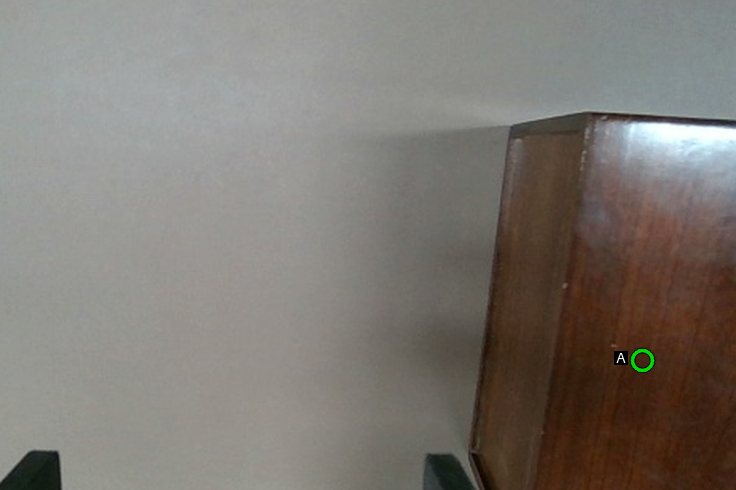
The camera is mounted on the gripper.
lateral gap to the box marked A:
right 0.252 meters
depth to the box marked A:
0.410 meters
